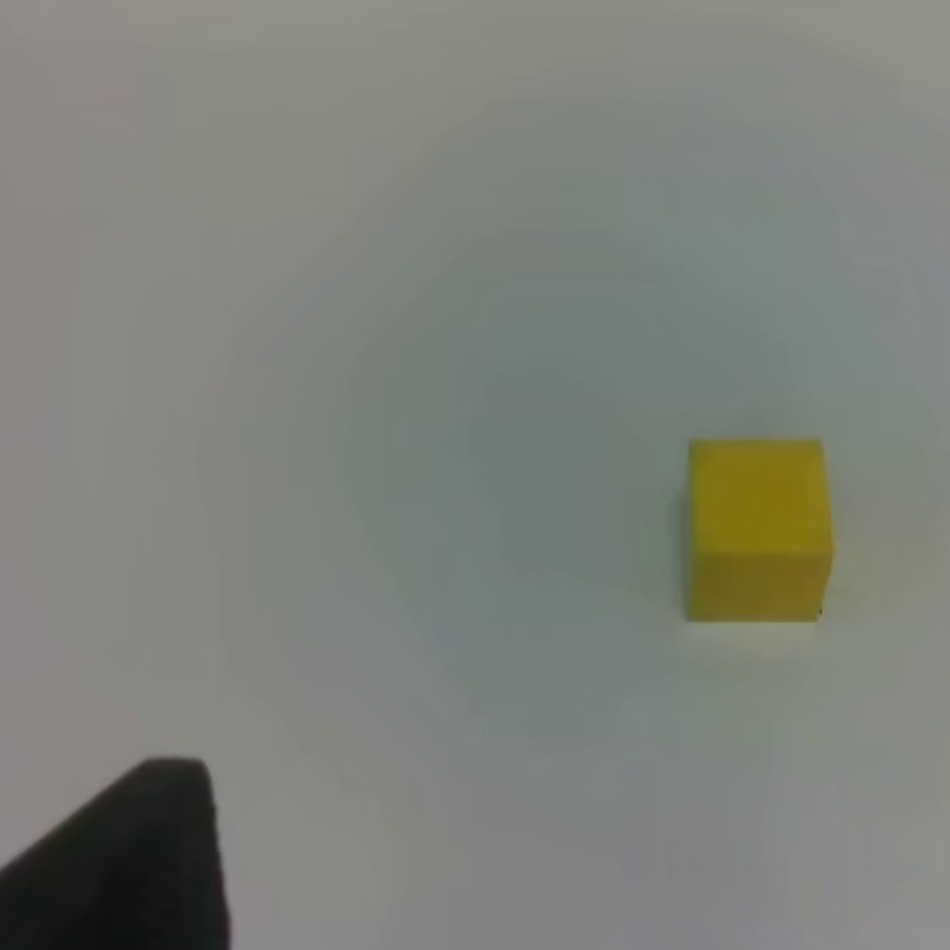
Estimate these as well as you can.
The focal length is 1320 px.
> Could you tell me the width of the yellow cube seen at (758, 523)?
approximately 4.0 cm
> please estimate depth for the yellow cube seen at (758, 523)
approximately 36.3 cm
